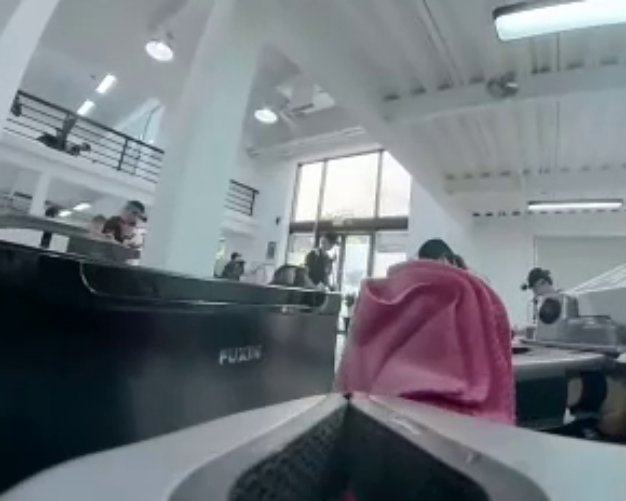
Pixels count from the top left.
### Measured from the camera, is the point at [158, 214] farther than the point at [329, 180]?
No.

### How far is the point at [281, 372] from where the picture was taken? In meters, please. Number only.
0.35

### Where along the depth axis is the point at [199, 212], counting from the camera? In meters, please. Number only.
1.24

### between the point at [456, 113] and the point at [199, 93] which is further from camera
point at [456, 113]

### In this picture, how far from the camera is the point at [573, 128]? In meters, please. Number only.
2.32

